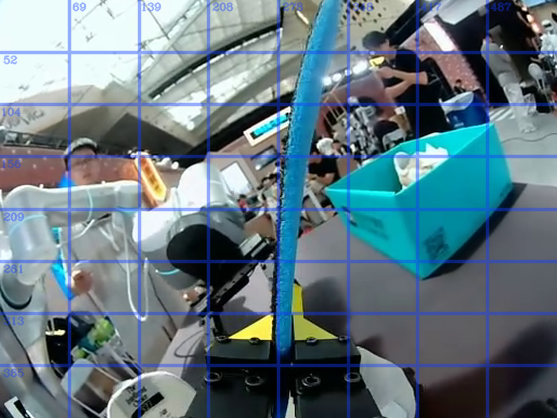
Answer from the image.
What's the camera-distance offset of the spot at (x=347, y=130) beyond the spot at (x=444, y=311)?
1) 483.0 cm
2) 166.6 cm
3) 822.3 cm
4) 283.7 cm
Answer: 1)
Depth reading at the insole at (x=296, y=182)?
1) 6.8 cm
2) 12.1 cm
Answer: 1)
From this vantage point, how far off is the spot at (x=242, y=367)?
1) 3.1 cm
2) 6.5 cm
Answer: 2)
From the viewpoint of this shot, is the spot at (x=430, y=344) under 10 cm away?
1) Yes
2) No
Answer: 2)
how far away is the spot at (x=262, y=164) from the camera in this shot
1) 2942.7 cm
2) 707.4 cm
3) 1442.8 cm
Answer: 2)
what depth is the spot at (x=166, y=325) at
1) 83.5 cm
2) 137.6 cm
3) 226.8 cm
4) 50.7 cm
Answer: 1)
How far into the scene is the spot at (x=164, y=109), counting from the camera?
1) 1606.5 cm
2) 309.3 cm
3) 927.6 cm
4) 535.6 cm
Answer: 4)
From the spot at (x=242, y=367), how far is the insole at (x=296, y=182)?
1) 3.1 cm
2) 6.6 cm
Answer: 2)
